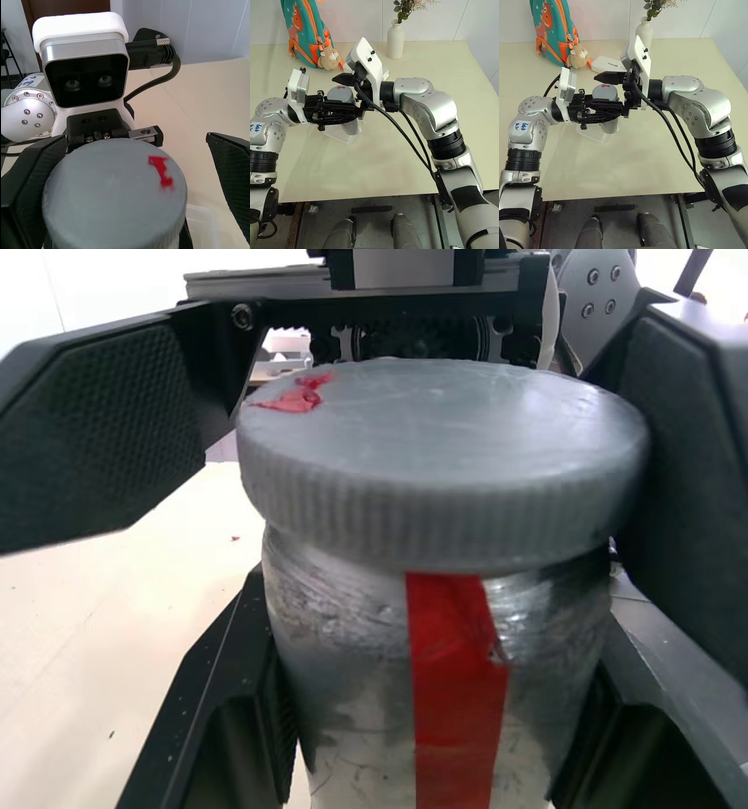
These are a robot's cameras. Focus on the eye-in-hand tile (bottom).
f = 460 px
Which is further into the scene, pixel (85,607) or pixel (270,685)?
Pixel (85,607)
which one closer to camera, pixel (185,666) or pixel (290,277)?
Pixel (185,666)
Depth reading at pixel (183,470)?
7.8 centimetres
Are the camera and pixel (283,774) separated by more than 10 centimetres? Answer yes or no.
No
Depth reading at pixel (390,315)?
9.8 centimetres
